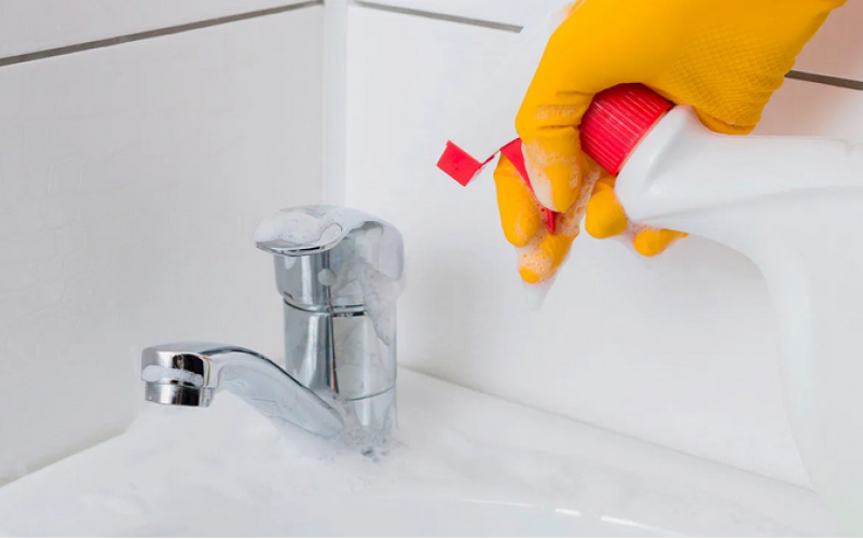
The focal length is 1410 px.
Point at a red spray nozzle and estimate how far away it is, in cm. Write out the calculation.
Position in the image: (598, 136)
Endpoints: (453, 177), (673, 106)
Span in the image = sqrt((673 - 453)^2 + (177 - 106)^2) = 231 px
Physical span: about 8.7 cm
Distance = focal length * physical span / span in the image = 1410 * 8.7 / 231 = 53.1 cm
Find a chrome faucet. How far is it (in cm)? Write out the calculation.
Position in the image: (316, 329)
Endpoints: (174, 404), (400, 243)
Span in the image = sqrt((400 - 174)^2 + (404 - 243)^2) = 277 px
Physical span: about 12.2 cm
Distance = focal length * physical span / span in the image = 1410 * 12.2 / 277 = 62.1 cm
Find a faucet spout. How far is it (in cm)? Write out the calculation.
Position in the image: (238, 378)
Endpoints: (141, 357), (340, 415)
Span in the image = sqrt((340 - 141)^2 + (415 - 357)^2) = 207 px
Physical span: about 8.2 cm
Distance = focal length * physical span / span in the image = 1410 * 8.2 / 207 = 55.9 cm
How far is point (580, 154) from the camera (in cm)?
54.8
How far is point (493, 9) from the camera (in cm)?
65.1
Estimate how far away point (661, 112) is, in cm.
52.6
